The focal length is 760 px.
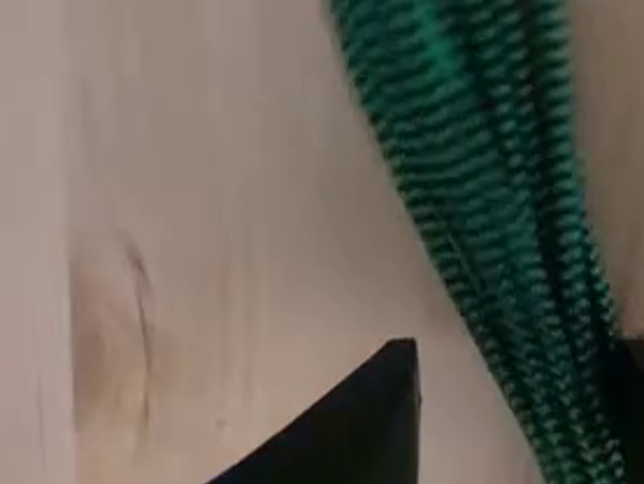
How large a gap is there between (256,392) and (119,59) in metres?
0.057

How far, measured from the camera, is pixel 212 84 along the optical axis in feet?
0.381

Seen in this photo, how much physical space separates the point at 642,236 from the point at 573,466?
3.6cm

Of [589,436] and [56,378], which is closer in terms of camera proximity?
[589,436]

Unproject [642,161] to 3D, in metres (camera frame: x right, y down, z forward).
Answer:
(0.044, -0.011, 0.099)

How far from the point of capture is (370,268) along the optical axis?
0.118 metres

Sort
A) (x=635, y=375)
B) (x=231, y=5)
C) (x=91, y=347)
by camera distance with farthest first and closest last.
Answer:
(x=91, y=347)
(x=231, y=5)
(x=635, y=375)

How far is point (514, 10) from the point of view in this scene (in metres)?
0.095

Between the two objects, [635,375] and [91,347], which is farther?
[91,347]

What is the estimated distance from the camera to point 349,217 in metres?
0.116

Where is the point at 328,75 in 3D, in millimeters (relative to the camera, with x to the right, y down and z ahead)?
(1, -24, 110)

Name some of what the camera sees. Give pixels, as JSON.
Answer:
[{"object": "green cable", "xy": [498, 117]}]

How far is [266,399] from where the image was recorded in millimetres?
132

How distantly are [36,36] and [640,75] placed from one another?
0.293ft

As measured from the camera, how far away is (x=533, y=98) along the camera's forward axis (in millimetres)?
97

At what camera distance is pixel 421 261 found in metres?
0.114

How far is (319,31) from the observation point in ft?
0.355

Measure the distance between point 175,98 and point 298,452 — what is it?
0.065 meters
